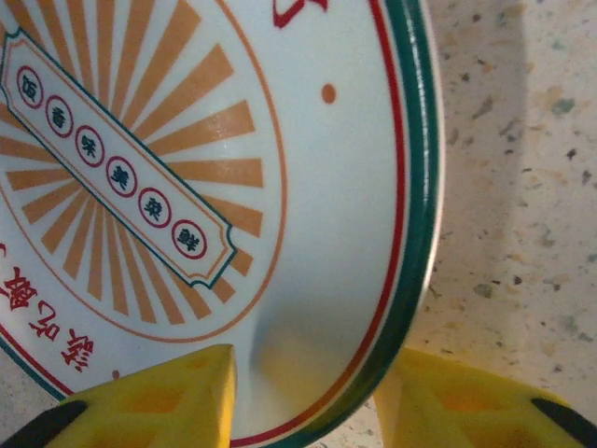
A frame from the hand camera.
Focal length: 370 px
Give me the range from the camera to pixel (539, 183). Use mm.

The camera is 64 mm from pixel (539, 183).

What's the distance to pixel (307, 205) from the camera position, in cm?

Pixel (307, 205) sits about 8 cm away.

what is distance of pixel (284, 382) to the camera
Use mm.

I'd estimate 89 mm.

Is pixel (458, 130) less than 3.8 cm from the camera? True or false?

false

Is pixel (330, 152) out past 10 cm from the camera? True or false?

false

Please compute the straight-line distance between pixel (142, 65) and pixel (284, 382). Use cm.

Roughly 8 cm in a straight line.

